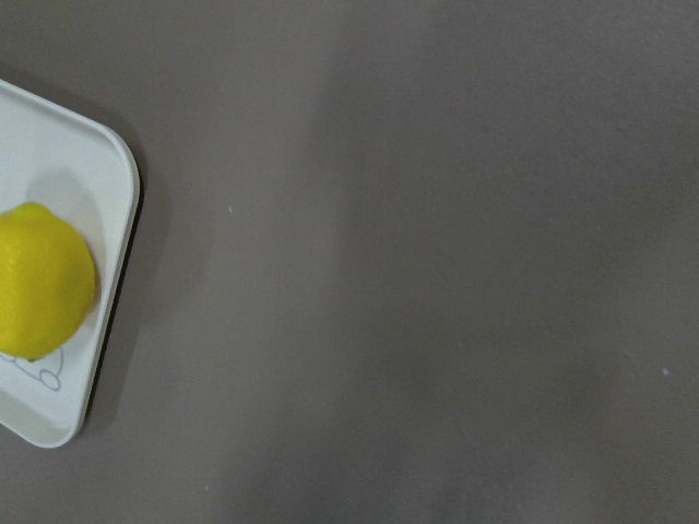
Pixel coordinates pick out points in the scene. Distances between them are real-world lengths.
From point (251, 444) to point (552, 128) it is 236 millimeters.
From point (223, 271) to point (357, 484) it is 141 millimeters.
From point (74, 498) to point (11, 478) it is 62 millimeters.
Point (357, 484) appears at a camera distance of 281 millimeters.
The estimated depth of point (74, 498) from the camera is 357 millimeters.
